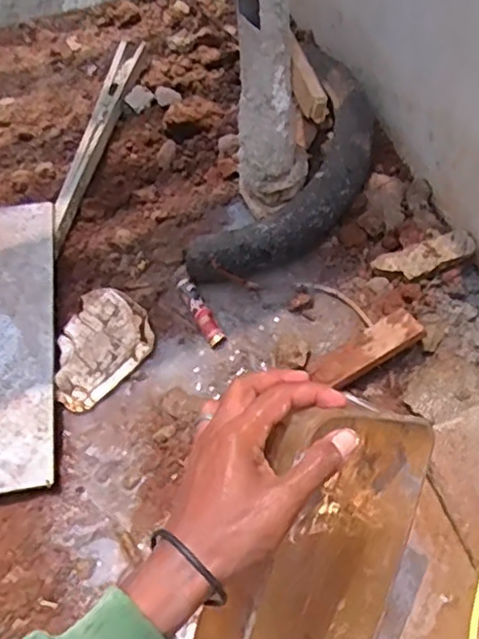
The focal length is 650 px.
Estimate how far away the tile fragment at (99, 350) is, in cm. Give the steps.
Edges: (146, 310), (57, 399)
Real span ≈ 15.9 cm
Apparent span = √((146 - 57)² + (399 - 310)²) = 126 px
Distance from the camera = focal length × real span / apparent span = 650 × 15.9 / 126 = 82.0 cm
